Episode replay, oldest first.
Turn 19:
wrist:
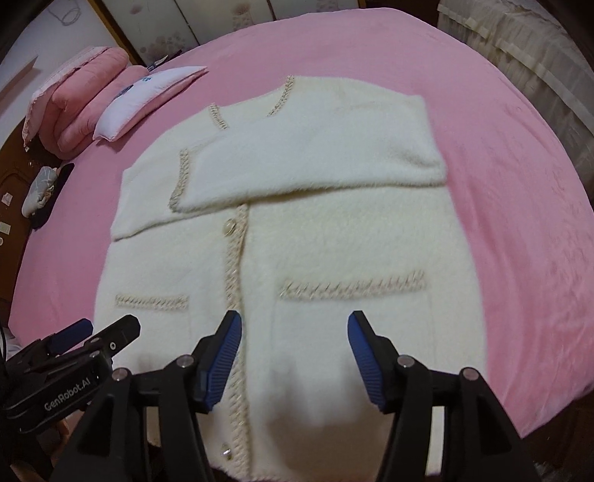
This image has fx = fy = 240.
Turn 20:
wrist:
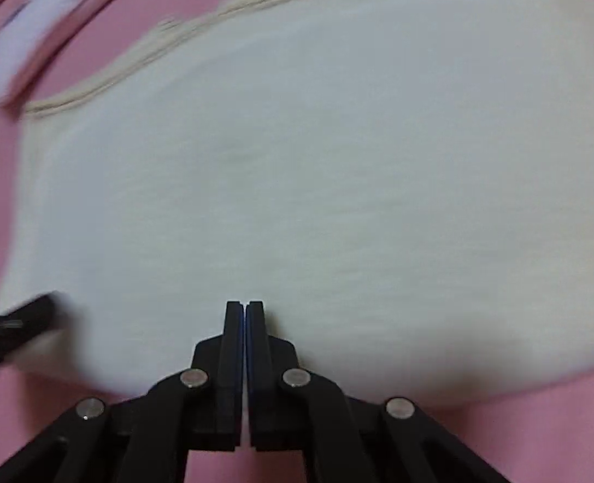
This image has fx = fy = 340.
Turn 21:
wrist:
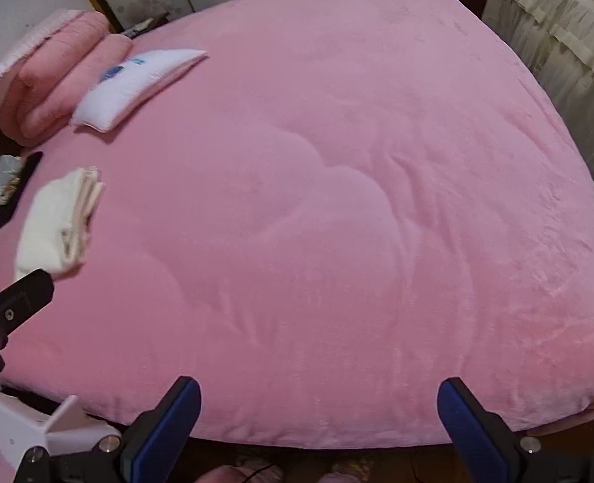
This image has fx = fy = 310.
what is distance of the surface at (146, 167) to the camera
About 643mm.
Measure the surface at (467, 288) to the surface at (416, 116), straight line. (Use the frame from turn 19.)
About 259mm.
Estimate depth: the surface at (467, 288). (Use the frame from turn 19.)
About 185mm.
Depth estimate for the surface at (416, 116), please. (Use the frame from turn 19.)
About 287mm.
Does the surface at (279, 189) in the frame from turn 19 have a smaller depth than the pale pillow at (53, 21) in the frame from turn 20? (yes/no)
Yes.
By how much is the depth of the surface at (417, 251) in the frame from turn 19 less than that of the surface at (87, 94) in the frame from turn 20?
77mm.
